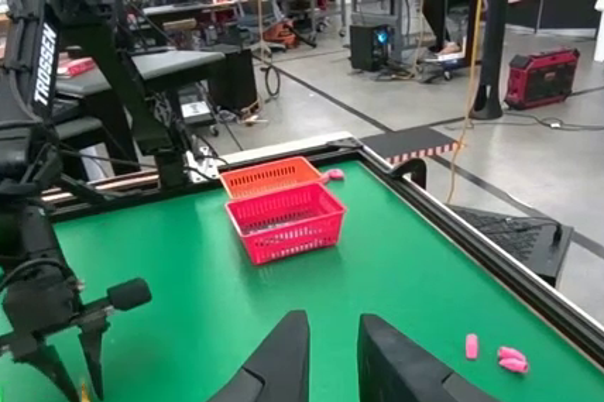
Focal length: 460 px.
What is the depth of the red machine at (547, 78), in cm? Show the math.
True size ≈ 49.2 cm
Edges: (509, 83), (573, 75)
Apparent size = √((573 − 509)² + (83 − 75)²) = 64 px
Distance = focal length × true size / apparent size = 460 × 49.2 / 64 = 353.6 cm
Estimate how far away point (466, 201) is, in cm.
237.3
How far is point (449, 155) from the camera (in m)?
2.849
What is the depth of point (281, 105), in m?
3.917
